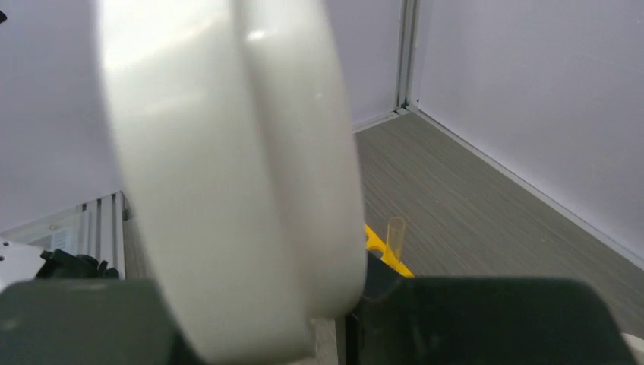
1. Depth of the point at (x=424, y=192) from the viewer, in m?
0.624 m
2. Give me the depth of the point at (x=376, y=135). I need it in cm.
76.9 cm
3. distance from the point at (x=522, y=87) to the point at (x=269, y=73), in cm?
64.8 cm
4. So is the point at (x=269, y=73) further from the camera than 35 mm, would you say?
Yep
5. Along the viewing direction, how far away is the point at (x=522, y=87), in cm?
57.2 cm
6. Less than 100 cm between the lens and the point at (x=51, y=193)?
Yep
